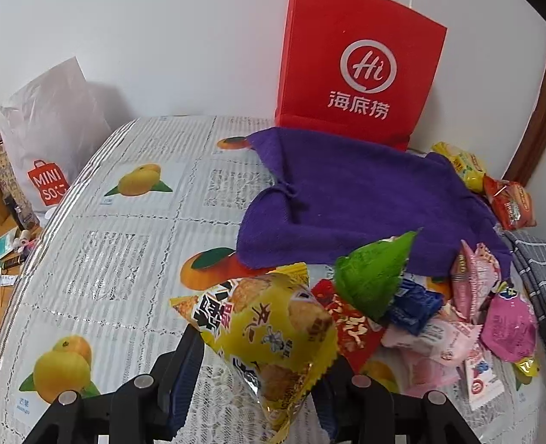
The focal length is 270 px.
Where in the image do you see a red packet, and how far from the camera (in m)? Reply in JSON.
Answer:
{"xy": [350, 331], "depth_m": 0.180}

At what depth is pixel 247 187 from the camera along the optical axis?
12.26 inches

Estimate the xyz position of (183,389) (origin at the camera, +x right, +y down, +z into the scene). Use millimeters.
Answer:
(-28, 53, 69)

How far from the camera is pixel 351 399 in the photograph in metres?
0.064

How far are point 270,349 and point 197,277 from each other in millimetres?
155

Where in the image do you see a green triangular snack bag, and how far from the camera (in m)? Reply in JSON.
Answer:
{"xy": [374, 277], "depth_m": 0.187}

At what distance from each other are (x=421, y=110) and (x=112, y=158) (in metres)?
0.480

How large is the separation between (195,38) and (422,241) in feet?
1.496

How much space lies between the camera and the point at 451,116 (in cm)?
46.4

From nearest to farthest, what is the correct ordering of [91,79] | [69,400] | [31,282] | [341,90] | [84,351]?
[69,400], [84,351], [31,282], [341,90], [91,79]

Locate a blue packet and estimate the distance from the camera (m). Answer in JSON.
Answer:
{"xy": [413, 309], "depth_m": 0.183}

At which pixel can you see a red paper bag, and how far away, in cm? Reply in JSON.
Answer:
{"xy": [359, 68], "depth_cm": 31.1}

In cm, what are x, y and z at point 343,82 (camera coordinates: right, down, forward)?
(10.3, -20.0, 33.0)

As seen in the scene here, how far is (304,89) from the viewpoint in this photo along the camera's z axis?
1.127ft

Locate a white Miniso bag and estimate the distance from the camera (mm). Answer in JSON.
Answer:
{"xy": [53, 137], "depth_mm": 304}

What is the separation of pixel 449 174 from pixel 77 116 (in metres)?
0.637

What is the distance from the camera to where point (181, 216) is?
263 mm

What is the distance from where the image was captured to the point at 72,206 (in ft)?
0.842

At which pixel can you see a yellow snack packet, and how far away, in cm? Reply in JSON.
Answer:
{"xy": [269, 335], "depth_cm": 7.5}

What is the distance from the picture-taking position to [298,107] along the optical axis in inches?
14.40

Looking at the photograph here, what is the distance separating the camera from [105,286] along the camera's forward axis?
193mm

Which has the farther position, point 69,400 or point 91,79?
point 91,79

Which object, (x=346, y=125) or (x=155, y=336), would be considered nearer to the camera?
(x=155, y=336)
